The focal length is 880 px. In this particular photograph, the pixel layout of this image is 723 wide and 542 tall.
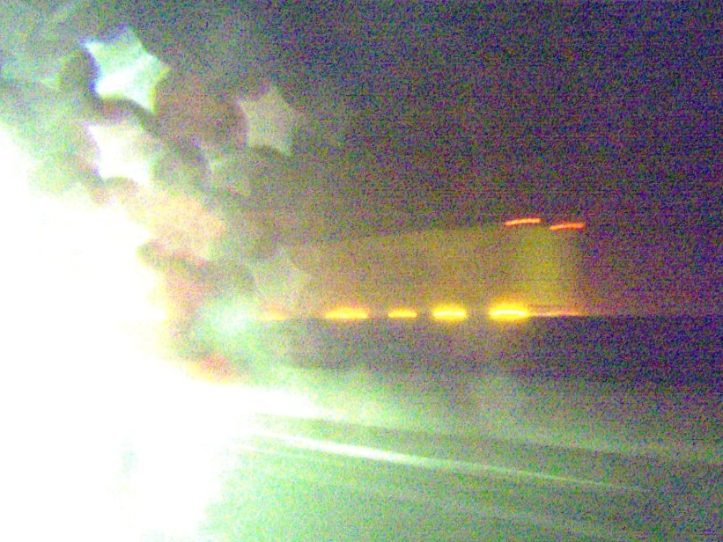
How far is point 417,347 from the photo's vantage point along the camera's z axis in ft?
37.0

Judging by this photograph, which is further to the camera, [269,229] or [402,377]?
[402,377]

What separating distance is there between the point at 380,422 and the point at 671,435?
3.78 meters

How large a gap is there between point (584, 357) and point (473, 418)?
128 cm

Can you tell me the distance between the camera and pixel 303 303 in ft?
130

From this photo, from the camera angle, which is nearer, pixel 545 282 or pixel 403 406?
pixel 403 406

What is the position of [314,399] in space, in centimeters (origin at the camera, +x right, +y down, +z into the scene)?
(-54, 152, 1092)

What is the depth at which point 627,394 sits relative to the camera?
7.25 m

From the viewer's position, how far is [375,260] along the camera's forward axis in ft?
116

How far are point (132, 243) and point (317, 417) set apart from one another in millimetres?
7201

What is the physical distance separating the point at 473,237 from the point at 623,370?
23.1 metres

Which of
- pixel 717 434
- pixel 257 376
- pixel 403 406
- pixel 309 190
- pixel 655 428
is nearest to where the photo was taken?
pixel 309 190

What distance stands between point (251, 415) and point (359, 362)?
5.86ft

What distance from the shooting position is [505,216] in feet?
96.8

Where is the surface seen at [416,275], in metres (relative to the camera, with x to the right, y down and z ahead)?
(2.11, 0.20, 33.30)

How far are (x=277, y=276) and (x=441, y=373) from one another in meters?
32.3

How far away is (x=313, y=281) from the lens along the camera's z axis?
128ft

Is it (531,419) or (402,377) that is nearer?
(531,419)

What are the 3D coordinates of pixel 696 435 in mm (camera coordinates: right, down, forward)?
(2661, 1279, 6667)

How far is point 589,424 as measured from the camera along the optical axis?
7534 millimetres

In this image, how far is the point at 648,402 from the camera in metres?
7.08

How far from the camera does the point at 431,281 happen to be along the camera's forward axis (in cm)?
3249

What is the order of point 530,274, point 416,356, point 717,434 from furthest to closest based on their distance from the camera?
point 530,274
point 416,356
point 717,434
